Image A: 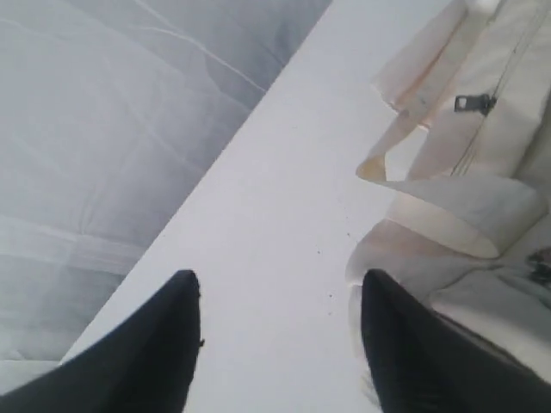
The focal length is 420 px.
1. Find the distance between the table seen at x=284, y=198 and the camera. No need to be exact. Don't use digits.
Forty-one centimetres.
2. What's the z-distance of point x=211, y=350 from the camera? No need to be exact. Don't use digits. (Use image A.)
Forty-two centimetres.
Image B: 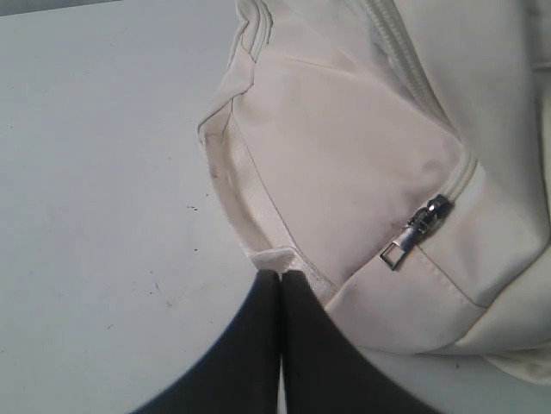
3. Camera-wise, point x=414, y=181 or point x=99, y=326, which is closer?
Point x=414, y=181.
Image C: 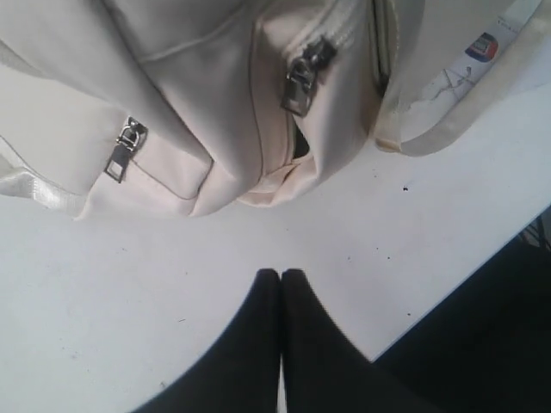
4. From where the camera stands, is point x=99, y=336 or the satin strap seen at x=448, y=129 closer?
Point x=99, y=336.
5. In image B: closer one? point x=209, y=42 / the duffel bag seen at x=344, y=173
The duffel bag seen at x=344, y=173.
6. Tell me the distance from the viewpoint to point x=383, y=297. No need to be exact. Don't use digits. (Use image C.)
Twenty-nine centimetres.
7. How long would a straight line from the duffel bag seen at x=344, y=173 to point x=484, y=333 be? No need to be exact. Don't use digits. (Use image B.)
Ten centimetres.
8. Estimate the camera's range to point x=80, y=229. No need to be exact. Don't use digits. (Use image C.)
Twenty-eight centimetres.
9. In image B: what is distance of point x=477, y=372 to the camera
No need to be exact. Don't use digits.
Twenty-one centimetres.
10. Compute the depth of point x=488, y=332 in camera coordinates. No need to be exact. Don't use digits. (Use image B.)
Eighteen centimetres.
